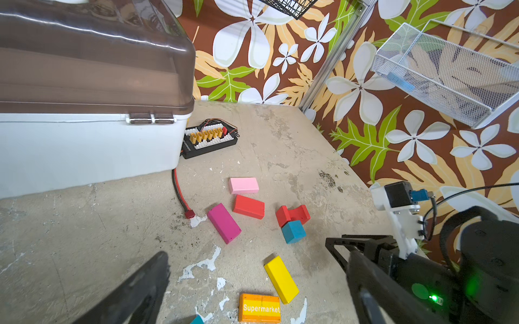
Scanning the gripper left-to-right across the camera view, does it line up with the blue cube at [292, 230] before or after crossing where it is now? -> after
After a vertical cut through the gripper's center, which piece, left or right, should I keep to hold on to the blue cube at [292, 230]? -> right
